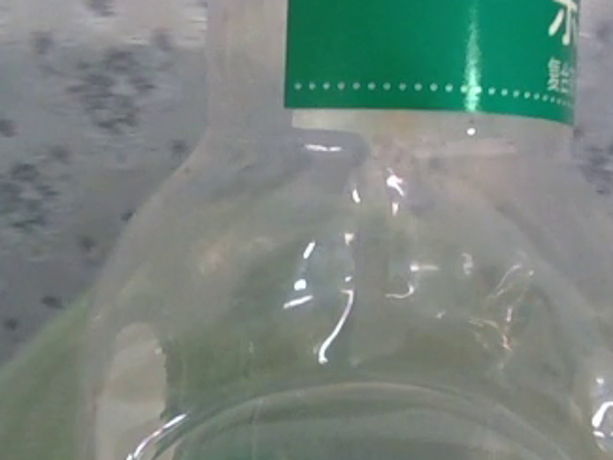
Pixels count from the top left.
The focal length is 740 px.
Query: If I drew a straight line from pixel (136, 10) to pixel (287, 308), how long would it be? [mm]
Result: Around 315 millimeters.
Query: Is pixel (287, 308) more remote from the camera than pixel (136, 10)? (Y/N)
Result: N
Query: Along the viewing direction, how far away is pixel (200, 344)? [mm]
Result: Roughly 73 millimeters.
Query: Is it pixel (368, 387) or pixel (119, 108) that's farther from the camera?
Result: pixel (119, 108)
Query: What is the range offset of pixel (602, 2) behind pixel (208, 451)? [mm]
Result: Looks like 314 millimeters.
